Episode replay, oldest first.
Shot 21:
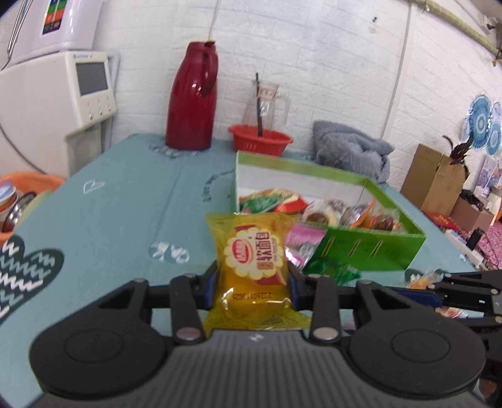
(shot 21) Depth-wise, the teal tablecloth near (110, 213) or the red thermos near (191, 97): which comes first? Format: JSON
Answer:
{"result": "teal tablecloth"}
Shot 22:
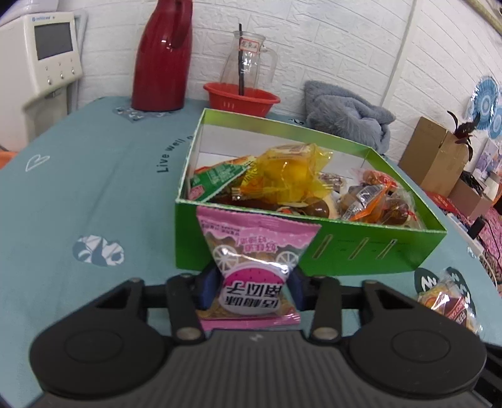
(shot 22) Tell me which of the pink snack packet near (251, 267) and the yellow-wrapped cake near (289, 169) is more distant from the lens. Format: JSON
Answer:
{"result": "yellow-wrapped cake"}
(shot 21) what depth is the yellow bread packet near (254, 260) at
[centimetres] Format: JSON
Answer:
{"result_cm": 13.2}
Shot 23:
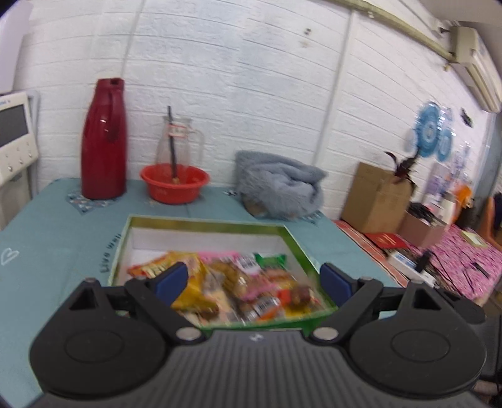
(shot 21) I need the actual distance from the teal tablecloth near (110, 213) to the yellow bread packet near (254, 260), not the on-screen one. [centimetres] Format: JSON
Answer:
{"result_cm": 26.6}
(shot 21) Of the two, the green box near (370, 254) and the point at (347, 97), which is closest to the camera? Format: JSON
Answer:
{"result": "green box near (370, 254)"}
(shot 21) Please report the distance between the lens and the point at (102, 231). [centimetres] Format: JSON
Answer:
{"result_cm": 25.6}
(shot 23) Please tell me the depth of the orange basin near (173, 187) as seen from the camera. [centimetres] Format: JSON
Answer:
{"result_cm": 50.6}
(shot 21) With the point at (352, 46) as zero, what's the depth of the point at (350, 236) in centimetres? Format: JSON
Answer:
{"result_cm": -33.9}
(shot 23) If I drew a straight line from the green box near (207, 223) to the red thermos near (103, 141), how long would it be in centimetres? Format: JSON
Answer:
{"result_cm": 33.6}
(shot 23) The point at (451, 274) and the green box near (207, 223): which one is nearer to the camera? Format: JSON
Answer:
{"result": "green box near (207, 223)"}
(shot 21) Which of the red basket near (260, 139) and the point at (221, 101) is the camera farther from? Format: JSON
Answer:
{"result": "point at (221, 101)"}
